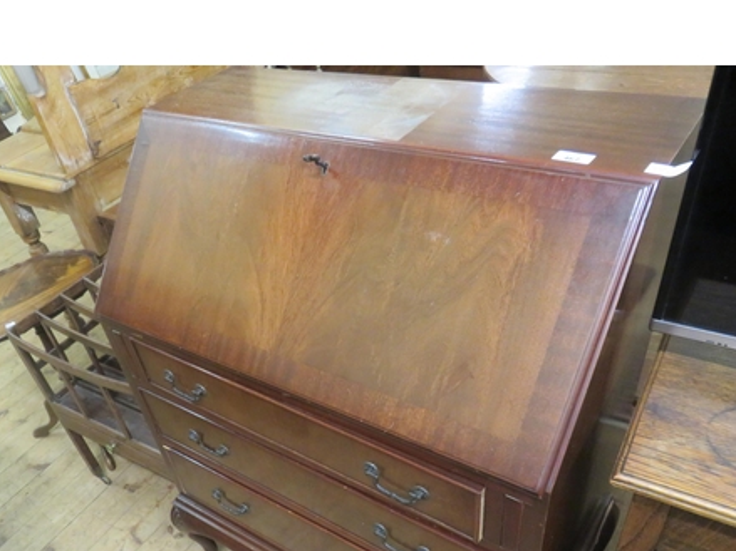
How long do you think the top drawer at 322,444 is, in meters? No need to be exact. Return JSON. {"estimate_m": 0.55}
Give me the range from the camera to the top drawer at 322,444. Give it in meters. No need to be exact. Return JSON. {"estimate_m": 1.20}
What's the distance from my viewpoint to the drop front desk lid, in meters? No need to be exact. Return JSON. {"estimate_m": 1.07}
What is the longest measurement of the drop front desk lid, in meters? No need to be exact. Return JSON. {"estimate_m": 0.68}
